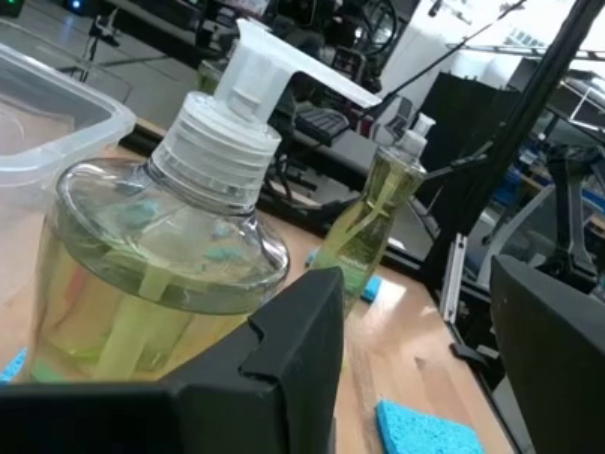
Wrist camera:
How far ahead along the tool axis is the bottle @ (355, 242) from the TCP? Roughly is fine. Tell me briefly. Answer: Approx. 40 centimeters.
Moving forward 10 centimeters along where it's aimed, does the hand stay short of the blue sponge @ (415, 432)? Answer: Yep
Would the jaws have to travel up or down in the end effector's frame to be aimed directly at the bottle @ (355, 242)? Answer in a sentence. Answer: In the gripper frame, pointing straight at the bottle @ (355, 242) requires the gripper to move down.
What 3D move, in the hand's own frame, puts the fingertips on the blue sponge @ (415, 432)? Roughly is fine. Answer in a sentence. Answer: Using the gripper's own axes, the move from the fingertips to the blue sponge @ (415, 432) is 3 centimeters right, 28 centimeters down and 22 centimeters forward.
